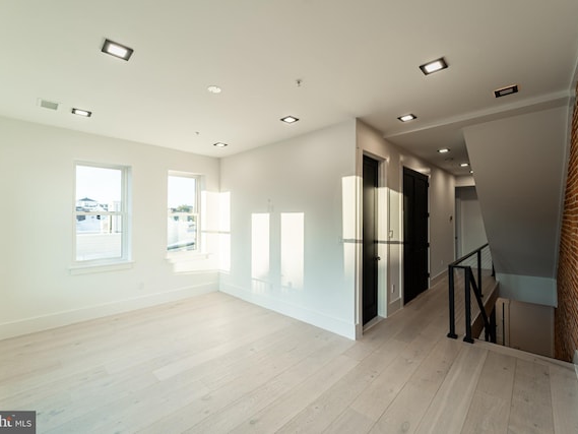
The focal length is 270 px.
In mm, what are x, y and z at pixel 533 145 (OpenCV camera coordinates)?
(2826, -820, 3051)

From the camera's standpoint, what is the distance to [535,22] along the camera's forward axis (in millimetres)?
1632

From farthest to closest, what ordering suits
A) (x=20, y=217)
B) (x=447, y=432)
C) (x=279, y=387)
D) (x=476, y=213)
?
(x=476, y=213), (x=20, y=217), (x=279, y=387), (x=447, y=432)

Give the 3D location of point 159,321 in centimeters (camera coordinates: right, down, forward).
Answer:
(-181, 147, 374)

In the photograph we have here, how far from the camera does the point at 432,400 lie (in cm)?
210

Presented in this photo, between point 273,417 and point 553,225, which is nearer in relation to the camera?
point 273,417

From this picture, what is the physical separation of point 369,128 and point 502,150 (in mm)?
1630

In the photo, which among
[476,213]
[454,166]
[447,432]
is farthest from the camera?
[476,213]

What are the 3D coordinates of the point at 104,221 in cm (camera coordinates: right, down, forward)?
(-286, 6, 413)

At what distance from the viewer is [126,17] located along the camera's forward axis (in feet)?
5.31

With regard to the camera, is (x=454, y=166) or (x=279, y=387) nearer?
(x=279, y=387)

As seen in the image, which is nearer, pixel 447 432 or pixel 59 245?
pixel 447 432

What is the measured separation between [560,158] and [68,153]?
6.17 m

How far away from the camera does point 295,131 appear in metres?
3.69

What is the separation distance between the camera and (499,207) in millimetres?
4016

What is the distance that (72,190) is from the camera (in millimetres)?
3692

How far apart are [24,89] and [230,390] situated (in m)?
3.35

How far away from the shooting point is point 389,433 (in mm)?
1779

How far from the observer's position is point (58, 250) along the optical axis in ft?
11.8

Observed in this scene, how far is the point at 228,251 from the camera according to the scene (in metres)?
5.10

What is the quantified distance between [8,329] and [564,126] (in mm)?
6688

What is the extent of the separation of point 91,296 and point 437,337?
467cm

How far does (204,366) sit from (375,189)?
3075mm
